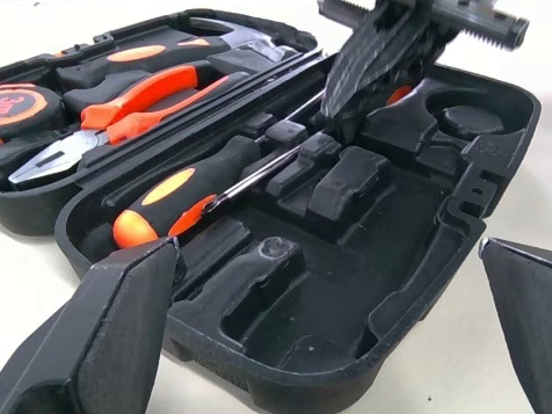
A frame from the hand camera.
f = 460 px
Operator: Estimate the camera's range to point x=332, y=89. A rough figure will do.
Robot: About 0.23 metres.
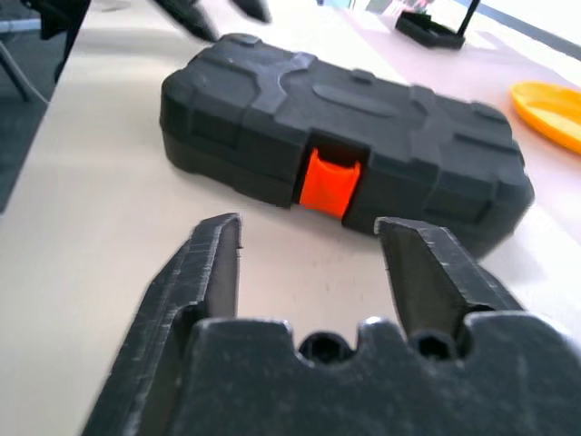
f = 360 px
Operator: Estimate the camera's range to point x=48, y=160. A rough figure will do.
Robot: About 0.25 metres.
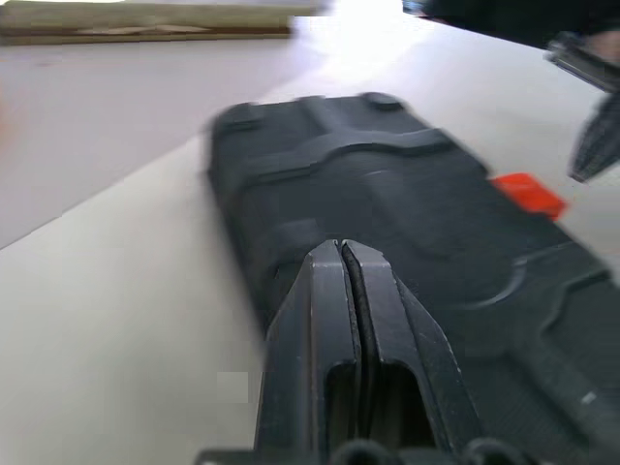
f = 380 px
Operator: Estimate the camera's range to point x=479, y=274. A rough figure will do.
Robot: About 0.16 metres.
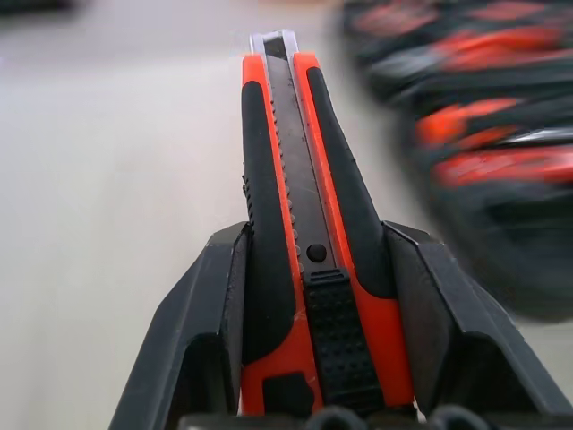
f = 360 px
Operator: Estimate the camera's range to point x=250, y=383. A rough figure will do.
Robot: About 0.07 metres.
